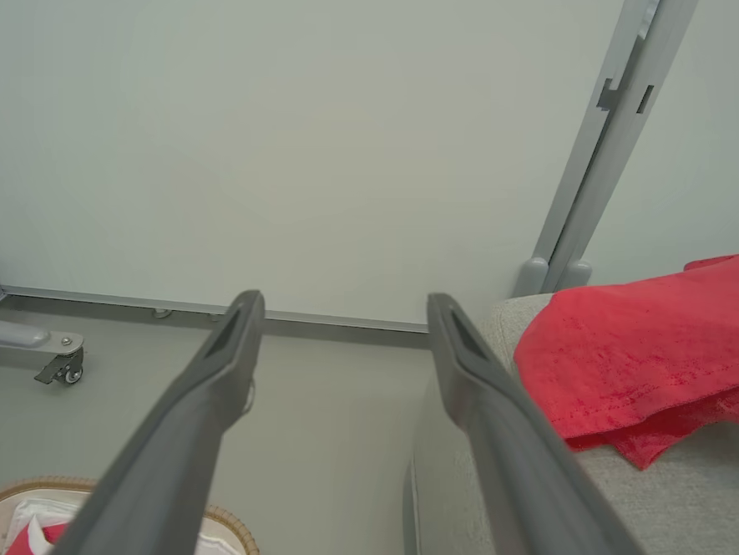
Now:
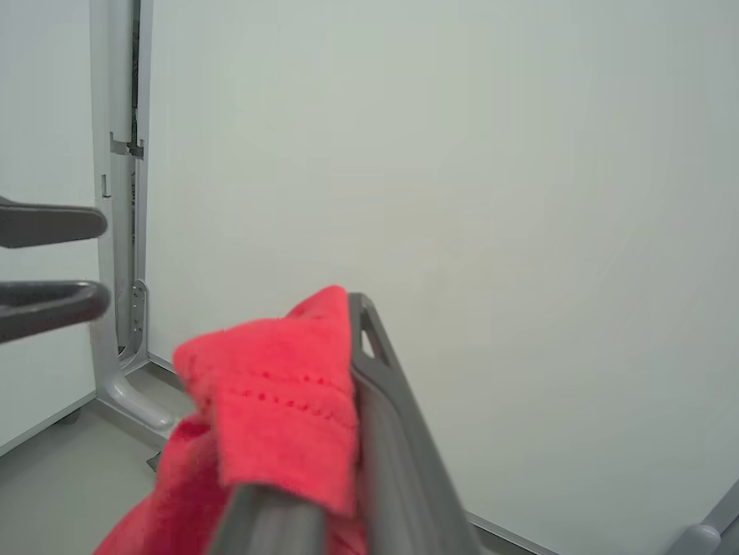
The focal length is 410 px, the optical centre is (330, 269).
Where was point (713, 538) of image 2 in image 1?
[543, 266]
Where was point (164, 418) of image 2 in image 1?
[38, 334]
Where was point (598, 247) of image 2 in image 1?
[391, 23]
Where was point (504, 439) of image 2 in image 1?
[364, 242]
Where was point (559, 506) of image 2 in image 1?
[423, 284]
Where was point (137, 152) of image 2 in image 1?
out of view
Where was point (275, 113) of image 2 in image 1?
out of view
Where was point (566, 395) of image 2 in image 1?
[402, 182]
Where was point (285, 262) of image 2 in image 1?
[102, 131]
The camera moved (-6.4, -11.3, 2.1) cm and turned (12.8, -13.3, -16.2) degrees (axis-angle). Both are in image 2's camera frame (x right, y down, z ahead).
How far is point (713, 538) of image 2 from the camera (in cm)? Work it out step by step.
Match in image 1: (543, 266)
Lens distortion: too large to triangulate
Estimated depth ~ 50.1 cm
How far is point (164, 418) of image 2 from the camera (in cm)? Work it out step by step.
Match in image 1: (38, 334)
Lens distortion: small
With the camera's turn undone = (38, 334) rotated by (-12.8, 13.3, 16.2) degrees = (137, 351)
Shift in y = 351 - 418 = -67 px
Pixels from centre = 351 - 269 = 82 px
Depth = (focal length * move down - pixels from centre * move ahead) / shift = (410 * (-11.3) - 82 * 2.1) / (-67) = (-4633 - 172.2) / (-67) = -4805.2 / (-67) = 71.7 cm
